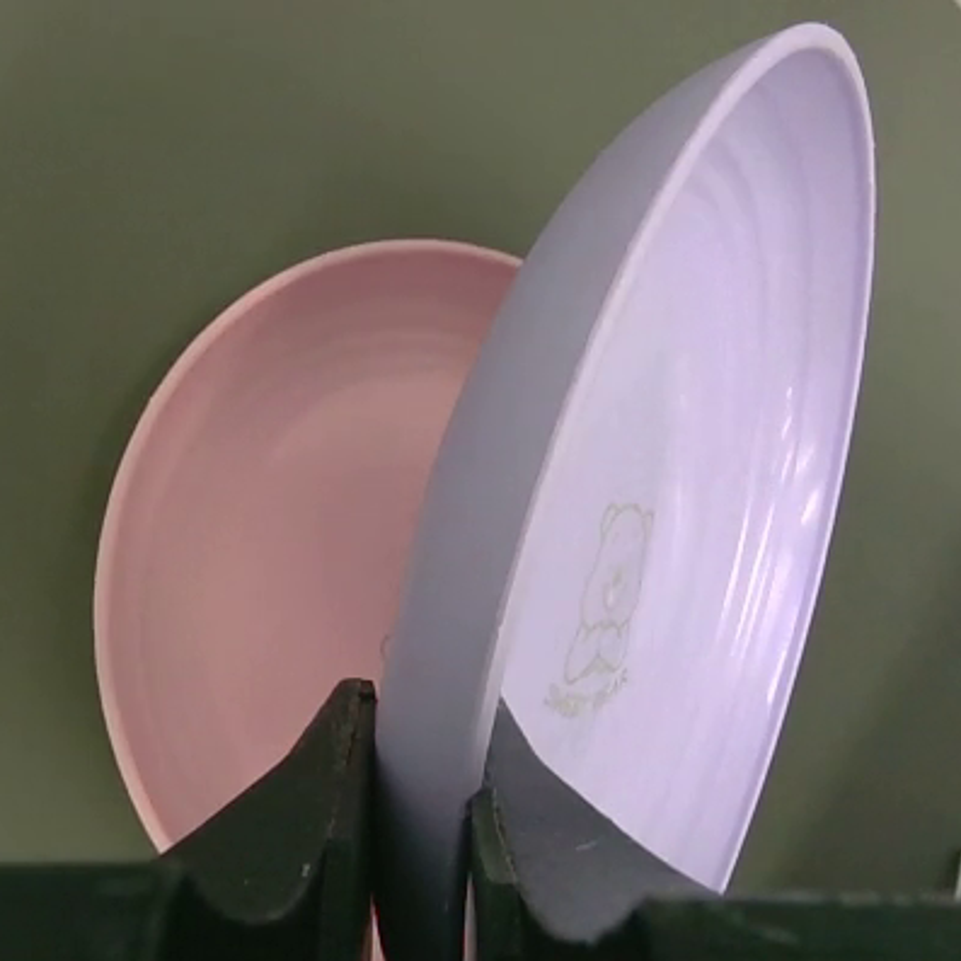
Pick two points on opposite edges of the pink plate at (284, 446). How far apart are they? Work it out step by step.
Actual size ≈ 15.0 cm
Opposite edges: (157, 844), (359, 246)
Size in pixels = sqrt((359 - 157)^2 + (844 - 246)^2) = 631 px
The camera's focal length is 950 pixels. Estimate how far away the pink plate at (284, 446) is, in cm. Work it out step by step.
Depth = focal length * actual size / size in pixels = 950 * 15.0 / 631 = 22.6 cm
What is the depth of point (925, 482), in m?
0.381
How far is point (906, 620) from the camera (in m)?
0.368
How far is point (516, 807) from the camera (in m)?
0.093
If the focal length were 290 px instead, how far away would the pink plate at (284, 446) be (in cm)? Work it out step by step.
Depth = focal length * actual size / size in pixels = 290 * 15.0 / 631 = 6.9 cm
